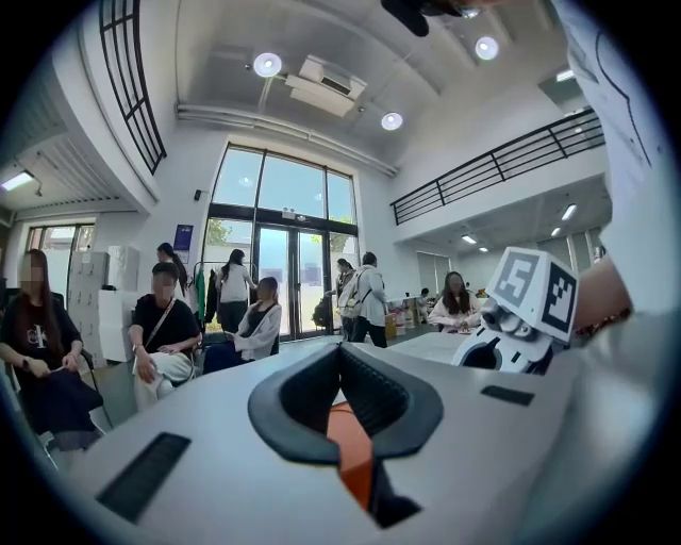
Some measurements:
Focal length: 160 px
Which sits closer to the camera, the spot at <399, 172> or the spot at <474, 195>, in this frame?
Answer:
spot at <474, 195>
which one is more distant the spot at <449, 238> or the spot at <282, 219>
Answer:
spot at <449, 238>
how far the spot at <378, 198> from the spot at <449, 238>
[m] No need to be exact.
Answer:
2.6
Can you tell how far the spot at <467, 238> is from the camera in m? No need to be exact.
Answer:
3.9
In three-dimensional space, how far apart are the spot at <467, 238> and the spot at <474, 195> in m? No need to be exact.
Answer:
1.7
From the camera's point of view, is the spot at <416, 286> more than 9.6 m away?
Answer:
no
